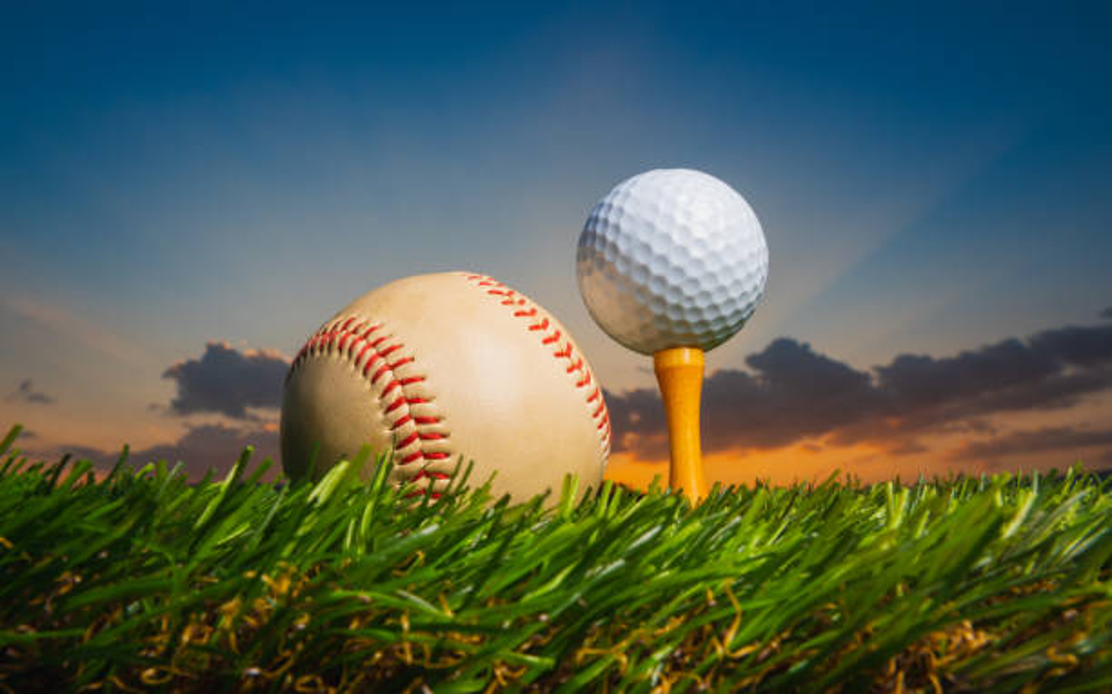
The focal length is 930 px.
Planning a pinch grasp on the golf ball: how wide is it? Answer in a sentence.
The true width of the golf ball is 46 mm.

